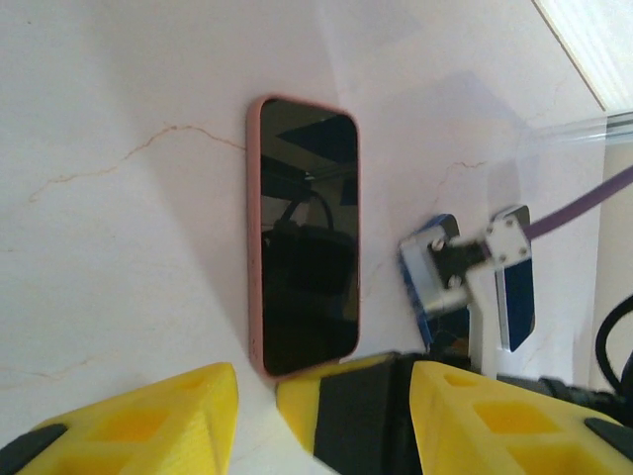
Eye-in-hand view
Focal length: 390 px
At what distance from the camera does the surface at x=7, y=291 appear in meters? Format: JSON
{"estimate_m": 0.137}

At what distance from the camera does the surface at x=31, y=293 appear in meters? Format: JSON
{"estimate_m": 0.141}

At what distance from the camera does the surface at x=322, y=176 appear in meters? Format: JSON
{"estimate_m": 0.222}

At what distance from the camera does the surface at x=332, y=76 appear in meters? Format: JSON
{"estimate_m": 0.238}

At what distance from the camera does the surface at x=159, y=354 appear in meters? Format: JSON
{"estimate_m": 0.172}

At what distance from the camera does the surface at x=216, y=431 appear in meters? Format: JSON
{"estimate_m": 0.078}

